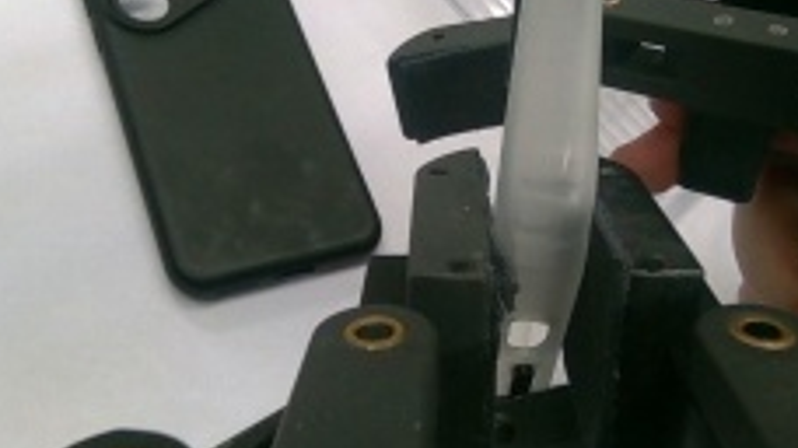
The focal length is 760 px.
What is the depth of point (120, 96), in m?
0.26
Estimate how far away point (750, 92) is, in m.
0.15
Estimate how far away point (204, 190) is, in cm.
25.8
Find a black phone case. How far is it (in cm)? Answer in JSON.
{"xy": [264, 215], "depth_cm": 26.2}
